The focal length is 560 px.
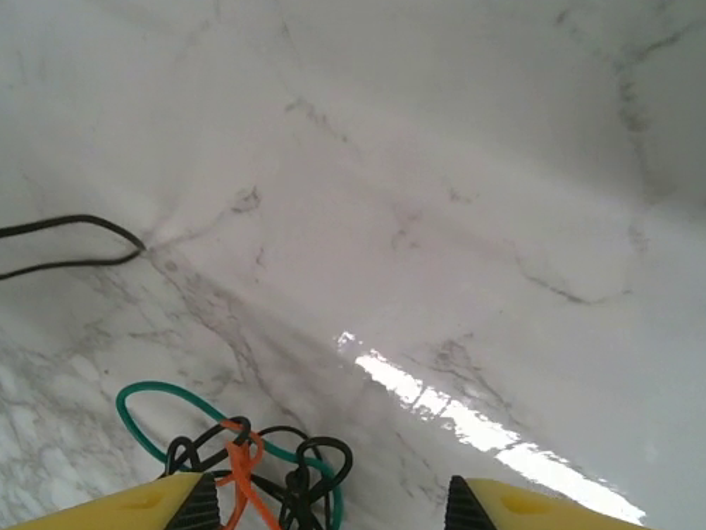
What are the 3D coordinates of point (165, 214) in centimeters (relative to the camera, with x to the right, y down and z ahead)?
(-7.1, -1.9, 20.8)

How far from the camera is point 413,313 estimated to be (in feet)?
0.570

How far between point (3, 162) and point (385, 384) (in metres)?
0.195

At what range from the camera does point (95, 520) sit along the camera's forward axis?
0.230 ft

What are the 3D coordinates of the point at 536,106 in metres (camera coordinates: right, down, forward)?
(0.048, -0.041, 0.148)

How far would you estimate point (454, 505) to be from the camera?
3.47 inches

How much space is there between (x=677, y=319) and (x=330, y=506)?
0.427 feet

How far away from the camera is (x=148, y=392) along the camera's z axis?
23.1 cm

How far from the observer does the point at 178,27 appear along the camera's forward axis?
0.189 metres

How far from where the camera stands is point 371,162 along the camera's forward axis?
17.0 cm

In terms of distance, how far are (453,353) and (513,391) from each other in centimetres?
2.1

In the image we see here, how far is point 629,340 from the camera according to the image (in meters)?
0.150

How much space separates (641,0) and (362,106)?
0.243 ft

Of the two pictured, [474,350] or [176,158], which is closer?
[474,350]

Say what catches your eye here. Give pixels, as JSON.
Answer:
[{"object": "loose black wire", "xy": [34, 247]}]

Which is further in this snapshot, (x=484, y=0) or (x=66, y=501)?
(x=66, y=501)

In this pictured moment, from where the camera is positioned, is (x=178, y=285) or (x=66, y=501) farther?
(x=66, y=501)

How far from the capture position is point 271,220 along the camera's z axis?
0.619ft
